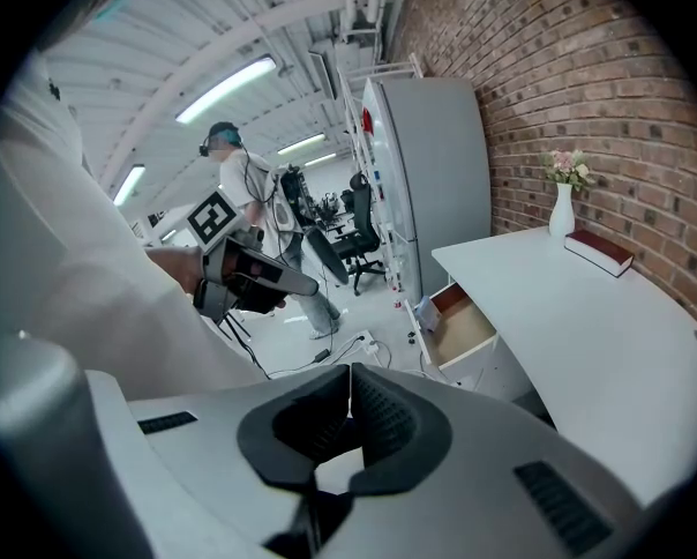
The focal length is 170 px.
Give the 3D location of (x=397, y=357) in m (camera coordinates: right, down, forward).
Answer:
(0.356, 0.565, 1.180)

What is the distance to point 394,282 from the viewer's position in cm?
185.7

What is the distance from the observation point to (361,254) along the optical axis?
201.5 cm

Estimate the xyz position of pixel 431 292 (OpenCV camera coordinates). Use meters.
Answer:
(0.584, 0.095, 1.167)

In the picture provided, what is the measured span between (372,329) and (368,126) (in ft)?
5.06

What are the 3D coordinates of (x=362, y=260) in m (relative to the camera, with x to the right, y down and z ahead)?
(0.212, -0.279, 2.529)

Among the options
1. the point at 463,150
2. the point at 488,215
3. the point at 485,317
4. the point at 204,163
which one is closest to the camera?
the point at 485,317

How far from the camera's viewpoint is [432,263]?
1060 mm

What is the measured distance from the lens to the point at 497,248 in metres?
0.52

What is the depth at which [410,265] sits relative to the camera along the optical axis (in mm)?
1107

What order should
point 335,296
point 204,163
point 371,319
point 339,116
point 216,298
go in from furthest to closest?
1. point 339,116
2. point 204,163
3. point 335,296
4. point 371,319
5. point 216,298

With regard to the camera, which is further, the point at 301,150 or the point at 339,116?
the point at 301,150

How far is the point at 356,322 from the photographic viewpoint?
1651mm

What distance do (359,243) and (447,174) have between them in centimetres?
126.2

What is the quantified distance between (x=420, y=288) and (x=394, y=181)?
708mm

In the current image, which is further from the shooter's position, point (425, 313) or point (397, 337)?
point (397, 337)

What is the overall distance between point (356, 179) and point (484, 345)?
197.4 centimetres

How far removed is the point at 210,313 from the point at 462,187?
3.898ft

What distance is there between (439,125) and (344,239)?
1563mm

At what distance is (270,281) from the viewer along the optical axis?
21.2 cm

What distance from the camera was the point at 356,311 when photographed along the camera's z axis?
1.80 metres

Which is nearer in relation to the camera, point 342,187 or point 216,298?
point 216,298

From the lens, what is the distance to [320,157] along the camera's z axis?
4.70 meters
